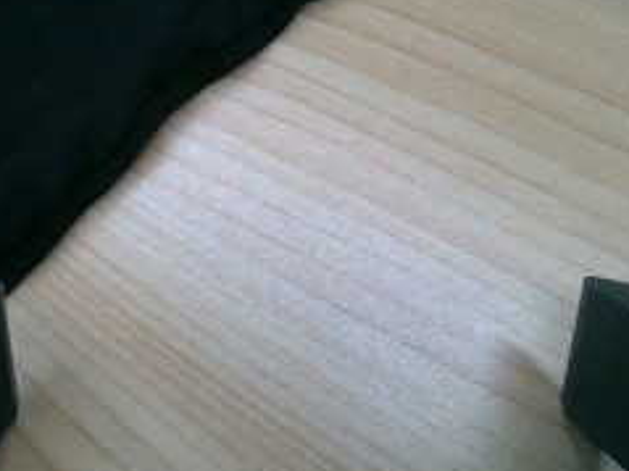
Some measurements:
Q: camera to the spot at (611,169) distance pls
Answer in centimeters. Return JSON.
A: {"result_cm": 13.0}
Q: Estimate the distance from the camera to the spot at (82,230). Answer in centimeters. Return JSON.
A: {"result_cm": 10.7}
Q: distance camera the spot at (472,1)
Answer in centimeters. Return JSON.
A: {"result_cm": 15.2}
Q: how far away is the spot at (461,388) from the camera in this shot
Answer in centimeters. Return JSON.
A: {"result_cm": 10.2}
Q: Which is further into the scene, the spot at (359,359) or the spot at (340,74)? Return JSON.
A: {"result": "spot at (340,74)"}
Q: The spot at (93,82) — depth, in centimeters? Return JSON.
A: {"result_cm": 12.1}
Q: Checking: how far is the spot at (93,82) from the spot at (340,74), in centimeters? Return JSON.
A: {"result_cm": 5.6}
